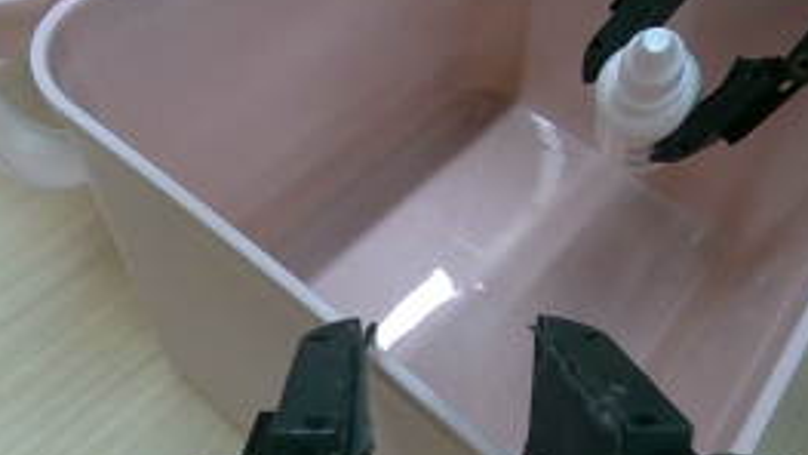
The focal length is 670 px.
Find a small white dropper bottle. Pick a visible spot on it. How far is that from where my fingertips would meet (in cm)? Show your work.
Where the fingertips would meet: pixel (453, 370), depth ~ 11.4 cm
Small white dropper bottle: pixel (646, 87), depth ~ 19.3 cm
Forward = object depth - fingertip depth = 19.3 - 11.4 = 7.9 cm
Right of the fingertips ~ 6.3 cm
Down from the fingertips ~ -7.7 cm
Distance = sqrt(forward**2 + right**2 + down**2) = sqrt(7.9**2 + 6.3**2 + (-7.7)**2) = 12.7 cm
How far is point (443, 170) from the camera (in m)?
0.293
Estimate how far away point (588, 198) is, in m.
0.296
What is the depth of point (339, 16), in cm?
21.6
